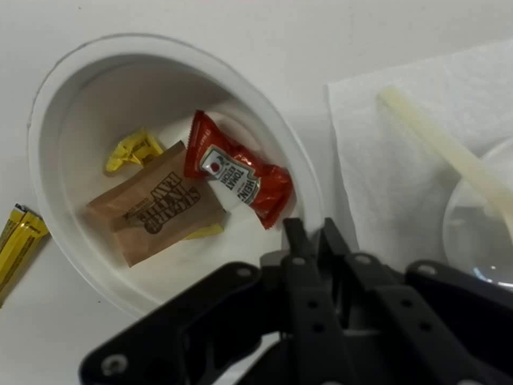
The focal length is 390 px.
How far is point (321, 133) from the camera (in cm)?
24.3
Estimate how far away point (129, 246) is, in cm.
23.1
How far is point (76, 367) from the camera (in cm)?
34.1
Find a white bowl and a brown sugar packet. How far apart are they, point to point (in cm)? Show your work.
White bowl: at (47, 155), depth ≈ 20.7 cm
Brown sugar packet: at (157, 205), depth ≈ 22.6 cm
Gap across the image ≈ 6.1 cm
Depth gap = 22.6 - 20.7 = 1.9 cm
Distance = √(gap across the image² + depth gap²) = √(6.1² + 1.9²) = 6.4 cm
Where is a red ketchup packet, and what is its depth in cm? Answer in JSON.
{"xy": [237, 167], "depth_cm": 20.3}
